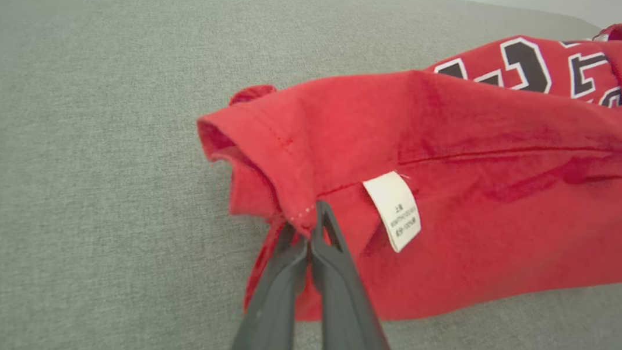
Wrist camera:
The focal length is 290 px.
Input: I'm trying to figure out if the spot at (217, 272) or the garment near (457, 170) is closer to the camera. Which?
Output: spot at (217, 272)
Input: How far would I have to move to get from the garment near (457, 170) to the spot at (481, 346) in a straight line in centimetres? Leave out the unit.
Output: 8.9
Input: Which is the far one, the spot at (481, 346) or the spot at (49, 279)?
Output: spot at (481, 346)
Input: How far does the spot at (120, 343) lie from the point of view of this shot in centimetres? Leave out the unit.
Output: 10.7
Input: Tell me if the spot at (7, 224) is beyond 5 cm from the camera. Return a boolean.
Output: true
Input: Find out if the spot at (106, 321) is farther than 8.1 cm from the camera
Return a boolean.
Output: true
